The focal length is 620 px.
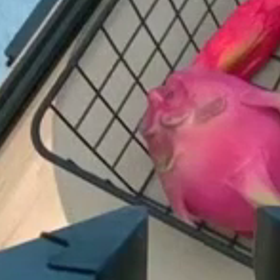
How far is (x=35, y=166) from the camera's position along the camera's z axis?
47.7cm

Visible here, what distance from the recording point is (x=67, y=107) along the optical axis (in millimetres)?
491

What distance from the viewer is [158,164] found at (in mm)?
378

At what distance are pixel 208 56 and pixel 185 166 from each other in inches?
4.57

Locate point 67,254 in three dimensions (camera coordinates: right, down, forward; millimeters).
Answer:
(-9, 14, 74)

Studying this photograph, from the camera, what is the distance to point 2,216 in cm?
46.7

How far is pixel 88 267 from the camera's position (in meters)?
0.068

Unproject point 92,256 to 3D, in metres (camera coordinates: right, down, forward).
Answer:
(-0.006, 0.014, 0.072)

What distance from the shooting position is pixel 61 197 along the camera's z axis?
0.462m

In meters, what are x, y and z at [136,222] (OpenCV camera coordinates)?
(-0.001, 0.013, 0.095)

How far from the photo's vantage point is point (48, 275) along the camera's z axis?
66mm

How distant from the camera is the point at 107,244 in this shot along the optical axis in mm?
78

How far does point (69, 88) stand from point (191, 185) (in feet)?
0.571

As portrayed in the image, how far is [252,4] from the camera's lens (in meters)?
0.455
